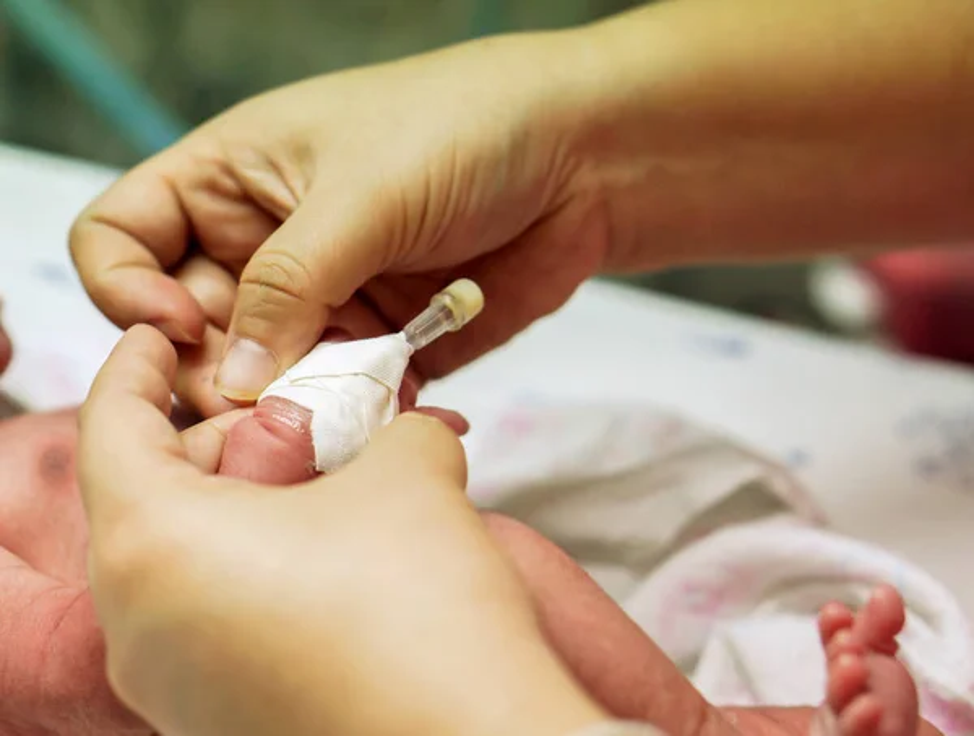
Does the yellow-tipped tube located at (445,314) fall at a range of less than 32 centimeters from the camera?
no

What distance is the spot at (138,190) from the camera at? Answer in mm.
473 millimeters

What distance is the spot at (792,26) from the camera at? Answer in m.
0.519 meters

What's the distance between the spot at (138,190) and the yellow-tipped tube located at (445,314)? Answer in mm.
92 millimeters

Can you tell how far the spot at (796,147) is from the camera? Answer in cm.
53.3 centimeters

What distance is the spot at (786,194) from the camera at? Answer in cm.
54.2 centimeters

